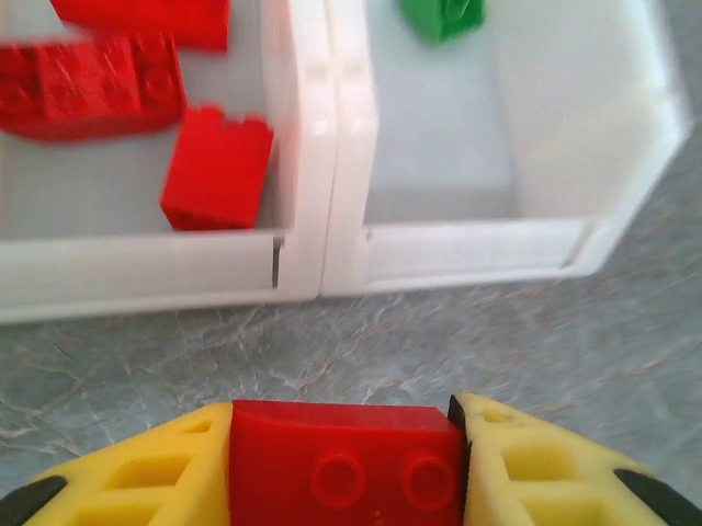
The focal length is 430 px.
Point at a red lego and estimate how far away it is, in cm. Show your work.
Position in the image: (308, 462)
Opposite edges: (229, 463), (463, 463)
Size in the image = 463 - 229 = 234 px
Real size ~ 3.7 cm
Distance = focal length * real size / size in the image = 430 * 3.7 / 234 = 6.8 cm
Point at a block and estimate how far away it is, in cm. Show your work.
Position in the image: (215, 180)
Opposite edges: (171, 163), (263, 183)
Size in the image = sqrt((263 - 171)**2 + (183 - 163)**2) = 94 px
Real size ~ 3.2 cm
Distance = focal length * real size / size in the image = 430 * 3.2 / 94 = 14.6 cm
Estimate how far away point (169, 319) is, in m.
0.17
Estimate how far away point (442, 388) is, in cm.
18.9
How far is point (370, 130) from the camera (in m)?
0.12
